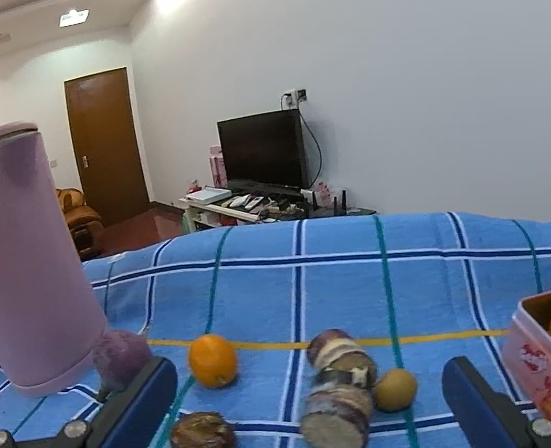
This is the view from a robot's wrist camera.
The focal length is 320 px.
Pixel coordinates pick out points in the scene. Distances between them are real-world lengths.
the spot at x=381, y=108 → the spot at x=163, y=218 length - 313 cm
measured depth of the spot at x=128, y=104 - 390 cm
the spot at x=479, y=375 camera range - 8 cm
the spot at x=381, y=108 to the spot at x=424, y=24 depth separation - 31 cm
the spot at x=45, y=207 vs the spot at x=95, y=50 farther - The spot at x=95, y=50
